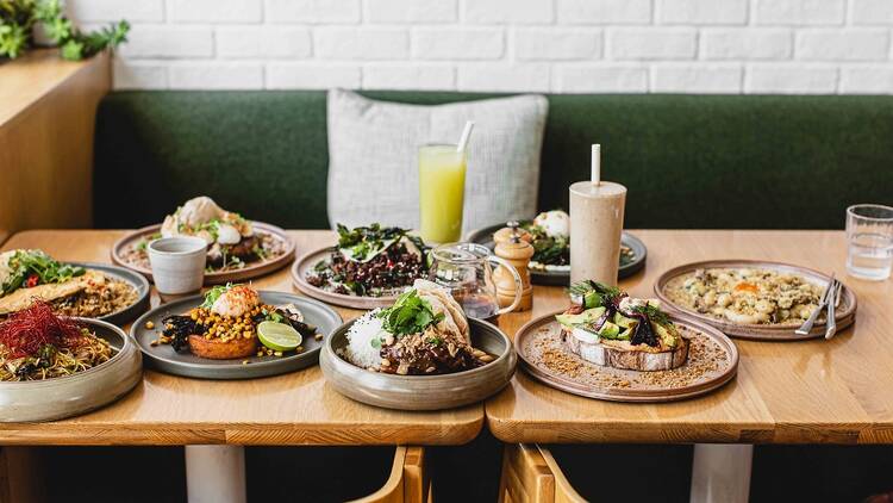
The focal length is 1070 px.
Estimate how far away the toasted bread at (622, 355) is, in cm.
162.8
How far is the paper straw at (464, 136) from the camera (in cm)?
226.0
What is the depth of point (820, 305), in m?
1.801
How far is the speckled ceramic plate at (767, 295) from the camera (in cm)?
183.6
